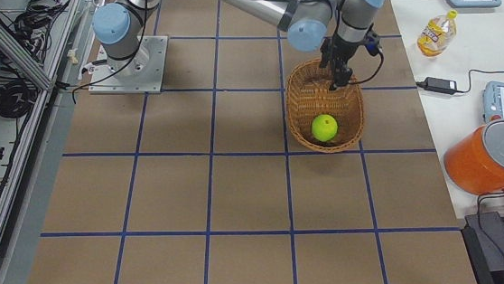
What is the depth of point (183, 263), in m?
0.909
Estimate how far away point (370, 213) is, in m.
0.970
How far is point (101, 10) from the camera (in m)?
1.041
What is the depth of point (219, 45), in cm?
128.3
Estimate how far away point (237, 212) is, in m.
0.977
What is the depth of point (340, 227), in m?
0.952
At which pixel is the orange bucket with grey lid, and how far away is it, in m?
(499, 155), 0.920 m
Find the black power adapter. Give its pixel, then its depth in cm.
(438, 85), 125.6 cm
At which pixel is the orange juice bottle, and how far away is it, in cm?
(438, 35), 125.9 cm
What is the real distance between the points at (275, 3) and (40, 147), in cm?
183.4
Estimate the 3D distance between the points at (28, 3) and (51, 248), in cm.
201.5
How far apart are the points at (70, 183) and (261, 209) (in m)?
0.590
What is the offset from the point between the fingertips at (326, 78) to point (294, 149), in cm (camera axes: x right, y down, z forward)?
-8.6, 22.4, 6.4
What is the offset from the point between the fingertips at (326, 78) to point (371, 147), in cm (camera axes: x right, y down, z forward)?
16.1, 21.8, 6.6
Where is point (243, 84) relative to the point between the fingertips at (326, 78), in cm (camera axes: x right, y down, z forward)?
-25.3, 0.7, 19.0
